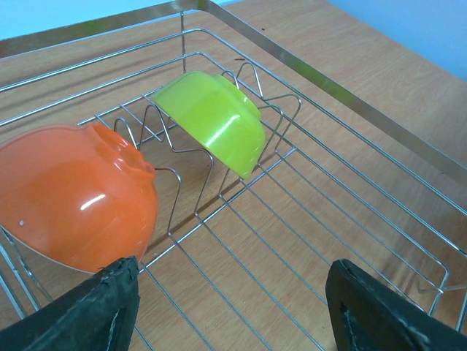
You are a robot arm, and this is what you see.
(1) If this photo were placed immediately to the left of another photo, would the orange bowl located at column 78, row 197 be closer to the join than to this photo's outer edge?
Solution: no
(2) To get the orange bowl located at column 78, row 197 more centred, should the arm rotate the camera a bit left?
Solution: yes
